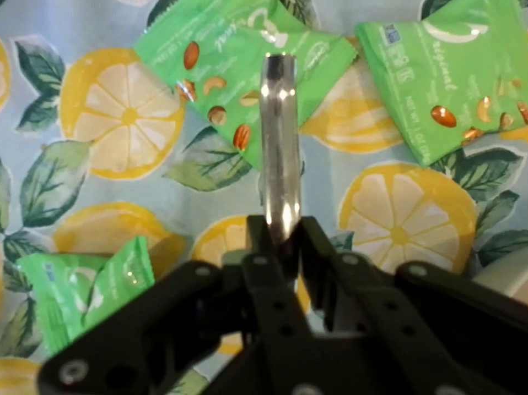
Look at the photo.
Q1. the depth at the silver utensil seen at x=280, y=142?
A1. Around 15.9 centimeters.

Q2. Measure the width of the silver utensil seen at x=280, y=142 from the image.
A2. Around 1.5 centimeters.

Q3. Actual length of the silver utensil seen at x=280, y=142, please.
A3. Around 7.5 centimeters.

